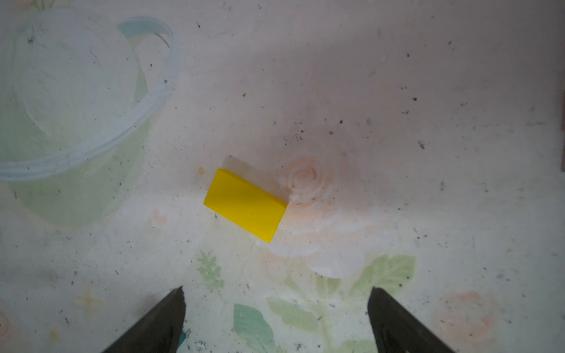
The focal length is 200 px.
Compute the depth of the yellow bar located at x=246, y=204 in camera coordinates.
(1) 151 millimetres (2) 72 millimetres
Answer:
1
do i go right to grab the yellow bar located at x=246, y=204?
(1) No (2) Yes
Answer:
1
In the tool frame, what's the up-or-down component of the offset to the yellow bar located at x=246, y=204 from the tool axis? In millimetres, please.
Answer:
Up 8 millimetres.
